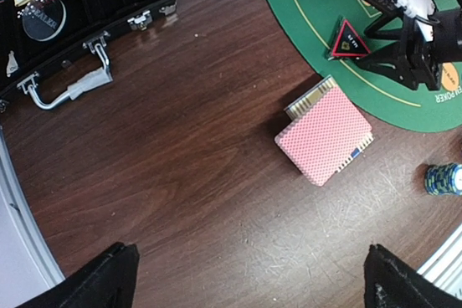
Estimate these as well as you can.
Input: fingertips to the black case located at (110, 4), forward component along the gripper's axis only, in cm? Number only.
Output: 26.4
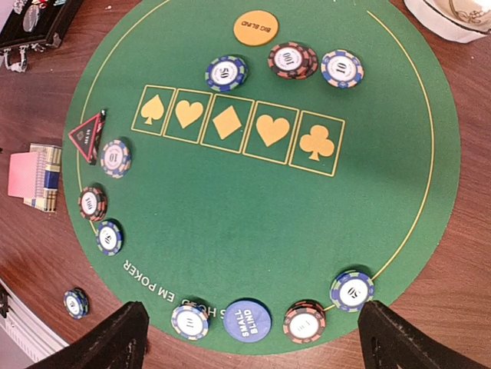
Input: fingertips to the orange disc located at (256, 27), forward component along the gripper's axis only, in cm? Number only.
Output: 23.8
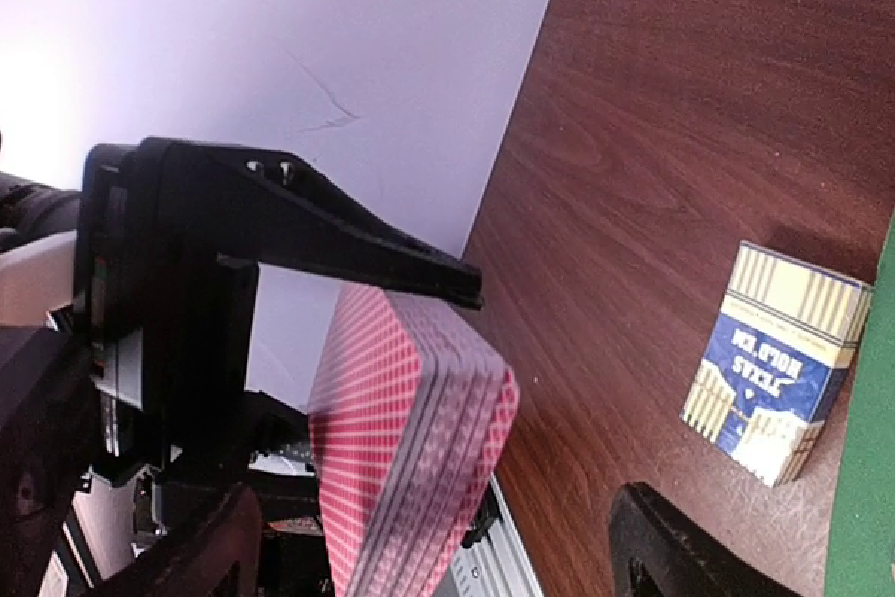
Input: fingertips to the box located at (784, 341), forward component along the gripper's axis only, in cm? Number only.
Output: 7.8
